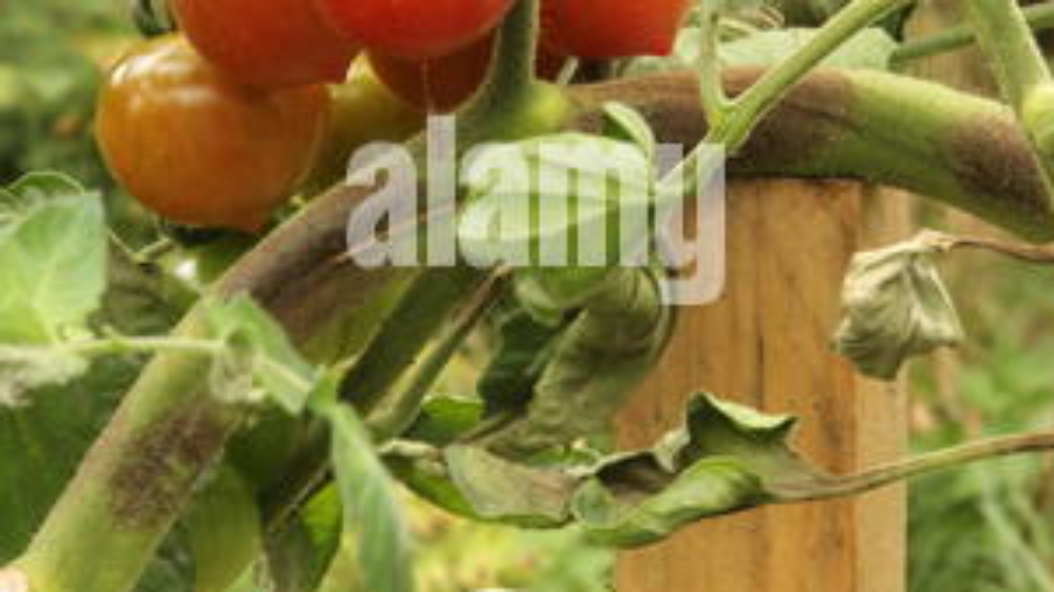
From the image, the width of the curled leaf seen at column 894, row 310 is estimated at 2cm.
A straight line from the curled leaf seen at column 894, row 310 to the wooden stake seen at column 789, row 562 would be 7cm long.
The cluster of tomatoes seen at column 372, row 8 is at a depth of 62cm.
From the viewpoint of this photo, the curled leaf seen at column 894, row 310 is 61cm away.
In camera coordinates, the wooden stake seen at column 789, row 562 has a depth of 66cm.
